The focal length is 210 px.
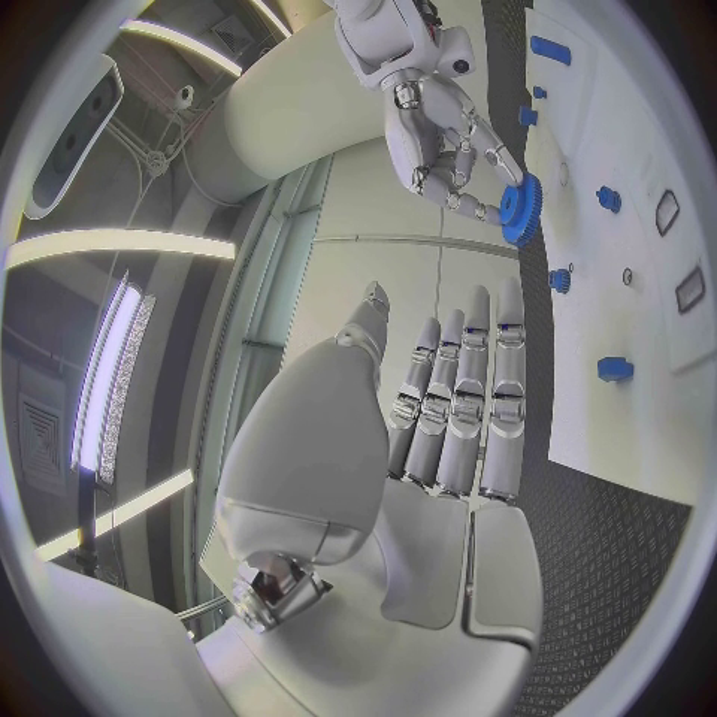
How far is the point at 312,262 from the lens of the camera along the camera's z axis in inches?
49.88

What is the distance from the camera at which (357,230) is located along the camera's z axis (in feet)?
3.90

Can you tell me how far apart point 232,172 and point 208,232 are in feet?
2.09

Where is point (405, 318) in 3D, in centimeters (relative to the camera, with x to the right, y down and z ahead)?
(23.1, -18.7, 102.2)

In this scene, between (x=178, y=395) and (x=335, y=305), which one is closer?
(x=335, y=305)

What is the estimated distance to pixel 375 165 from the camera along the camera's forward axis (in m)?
1.22

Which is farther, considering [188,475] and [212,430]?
[212,430]

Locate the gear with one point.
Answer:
[519,209]

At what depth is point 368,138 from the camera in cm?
113.8

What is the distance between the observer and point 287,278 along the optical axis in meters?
1.74

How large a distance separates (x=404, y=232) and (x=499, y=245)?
0.56 m

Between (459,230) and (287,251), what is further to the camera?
(287,251)

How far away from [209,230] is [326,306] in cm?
165.9

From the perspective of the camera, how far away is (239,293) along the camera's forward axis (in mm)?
1652

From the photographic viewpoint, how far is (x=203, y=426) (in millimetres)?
1510

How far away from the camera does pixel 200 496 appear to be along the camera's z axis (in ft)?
4.75

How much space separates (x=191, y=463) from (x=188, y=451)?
9.9cm

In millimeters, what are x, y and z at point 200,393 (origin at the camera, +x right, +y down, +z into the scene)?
(-1414, 210, 1456)
